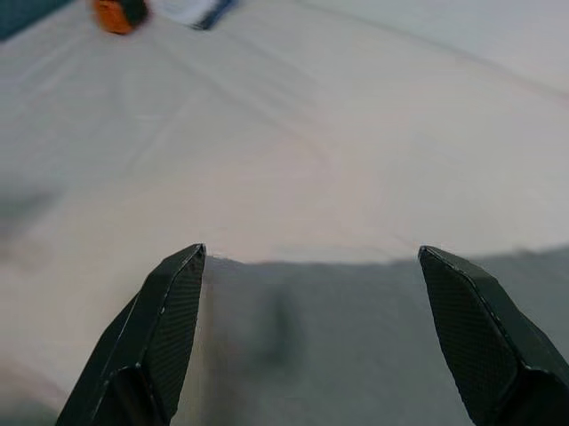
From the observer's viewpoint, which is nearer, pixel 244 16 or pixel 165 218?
pixel 165 218

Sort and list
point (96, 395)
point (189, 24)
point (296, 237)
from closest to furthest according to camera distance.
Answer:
1. point (96, 395)
2. point (296, 237)
3. point (189, 24)

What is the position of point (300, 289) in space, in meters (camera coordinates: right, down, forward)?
(0.013, 0.060, 0.266)

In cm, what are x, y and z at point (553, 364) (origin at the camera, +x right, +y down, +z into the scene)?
(4.9, 2.8, 6.5)

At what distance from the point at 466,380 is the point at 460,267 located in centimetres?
2.6

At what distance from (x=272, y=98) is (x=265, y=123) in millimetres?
66

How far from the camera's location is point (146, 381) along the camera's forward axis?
0.068 meters

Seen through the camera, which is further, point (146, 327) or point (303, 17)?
point (303, 17)

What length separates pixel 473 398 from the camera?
0.080m

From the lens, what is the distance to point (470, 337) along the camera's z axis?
8.2 centimetres

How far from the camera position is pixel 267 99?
1.932 feet

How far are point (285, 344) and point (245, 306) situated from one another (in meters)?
0.041

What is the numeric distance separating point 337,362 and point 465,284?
0.540 ft

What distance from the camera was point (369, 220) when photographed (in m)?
0.452

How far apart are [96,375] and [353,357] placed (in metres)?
0.194

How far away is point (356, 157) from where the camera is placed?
0.519m

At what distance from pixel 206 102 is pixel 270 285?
0.407m

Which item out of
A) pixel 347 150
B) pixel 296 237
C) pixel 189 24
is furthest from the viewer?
pixel 189 24

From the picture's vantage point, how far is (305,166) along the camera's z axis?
0.500m

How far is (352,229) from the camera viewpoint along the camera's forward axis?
0.440 metres

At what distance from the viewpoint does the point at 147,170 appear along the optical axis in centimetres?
49.4

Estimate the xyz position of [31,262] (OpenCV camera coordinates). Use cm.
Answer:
(-28.7, 6.2, 41.2)

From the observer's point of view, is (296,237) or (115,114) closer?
(296,237)
